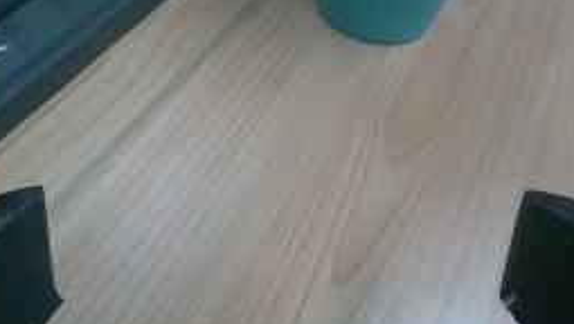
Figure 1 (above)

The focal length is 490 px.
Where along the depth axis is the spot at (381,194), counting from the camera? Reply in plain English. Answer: Seen from the camera, the spot at (381,194) lies at a depth of 7.3 in.
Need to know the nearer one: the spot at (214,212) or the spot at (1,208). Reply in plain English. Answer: Out of the spot at (214,212) and the spot at (1,208), closest to the camera is the spot at (1,208).
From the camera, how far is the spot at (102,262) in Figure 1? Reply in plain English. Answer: The distance between the lens and the spot at (102,262) in Figure 1 is 5.9 in.
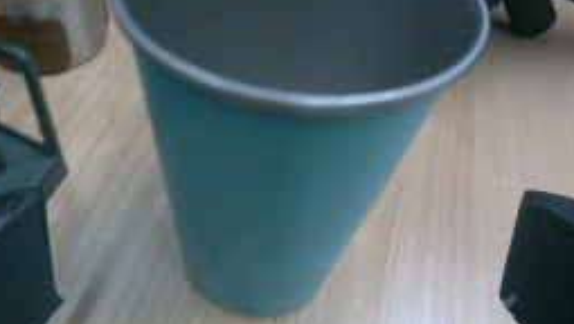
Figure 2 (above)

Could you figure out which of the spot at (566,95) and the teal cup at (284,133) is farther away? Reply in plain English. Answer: Between the spot at (566,95) and the teal cup at (284,133), the more distant from the lens is the spot at (566,95).
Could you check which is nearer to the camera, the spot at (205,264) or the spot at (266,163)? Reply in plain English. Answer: Of the spot at (205,264) and the spot at (266,163), the camera is closer to the spot at (266,163).
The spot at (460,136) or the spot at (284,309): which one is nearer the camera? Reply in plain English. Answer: The nearer to the camera, of the spot at (460,136) and the spot at (284,309), is the spot at (284,309).
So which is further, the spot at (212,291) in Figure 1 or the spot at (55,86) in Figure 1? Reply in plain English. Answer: Between the spot at (212,291) in Figure 1 and the spot at (55,86) in Figure 1, the more distant from the lens is the spot at (55,86) in Figure 1.
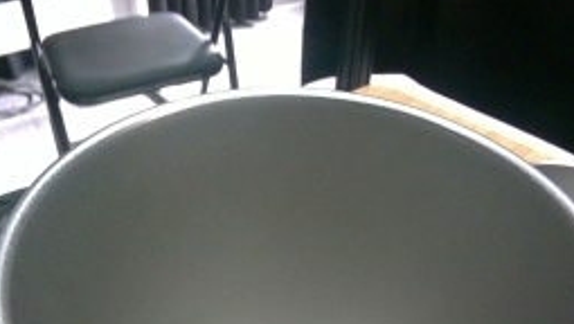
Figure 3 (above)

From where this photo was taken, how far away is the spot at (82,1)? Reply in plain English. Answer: By my estimate, the spot at (82,1) is 64.2 in from the camera.
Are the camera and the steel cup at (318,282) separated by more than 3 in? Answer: Yes
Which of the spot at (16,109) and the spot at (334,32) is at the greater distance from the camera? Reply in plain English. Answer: As for the spot at (16,109) and the spot at (334,32), the farther away is the spot at (16,109).
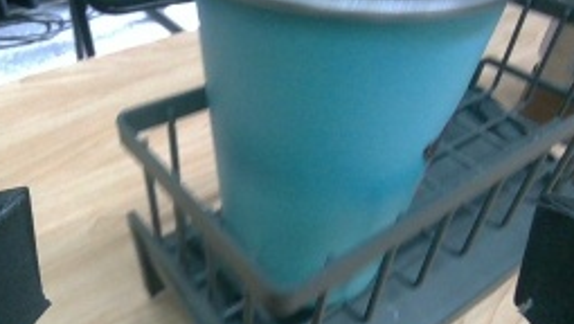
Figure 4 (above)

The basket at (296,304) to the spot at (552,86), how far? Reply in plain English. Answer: The basket at (296,304) and the spot at (552,86) are 9.0 in apart.
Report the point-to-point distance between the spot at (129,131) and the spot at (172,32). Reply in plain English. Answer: Going straight from the spot at (129,131) to the spot at (172,32) covers 69.5 in.
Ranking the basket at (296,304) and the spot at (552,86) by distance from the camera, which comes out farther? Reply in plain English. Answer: Of the basket at (296,304) and the spot at (552,86), the one sitting further away is the spot at (552,86).
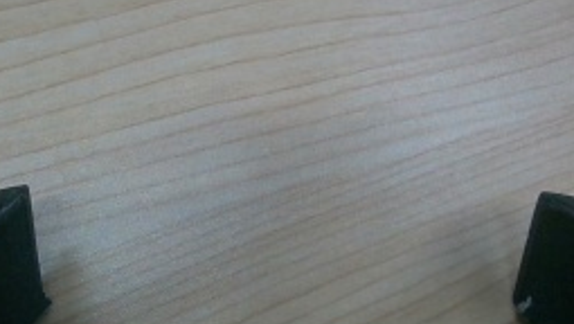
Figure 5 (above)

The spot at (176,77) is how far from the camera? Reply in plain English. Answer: The estimated depth of the spot at (176,77) from the camera is 4.6 in.
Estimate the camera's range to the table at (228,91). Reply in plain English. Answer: From the lens, the table at (228,91) is about 4.6 in away.
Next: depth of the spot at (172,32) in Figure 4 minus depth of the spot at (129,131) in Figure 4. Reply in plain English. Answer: The additional distance from the camera to the spot at (172,32) in Figure 4, beyond the spot at (129,131) in Figure 4, is 65.3 in.
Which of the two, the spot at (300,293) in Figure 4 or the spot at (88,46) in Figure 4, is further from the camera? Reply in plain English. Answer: Seen from the camera, of the spot at (300,293) in Figure 4 and the spot at (88,46) in Figure 4 the further one is the spot at (88,46) in Figure 4.
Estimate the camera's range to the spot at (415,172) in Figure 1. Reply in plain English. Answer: From the lens, the spot at (415,172) in Figure 1 is about 7.7 in away.
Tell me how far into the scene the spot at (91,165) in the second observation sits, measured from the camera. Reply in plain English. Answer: Seen from the camera, the spot at (91,165) in the second observation lies at a depth of 8.4 in.
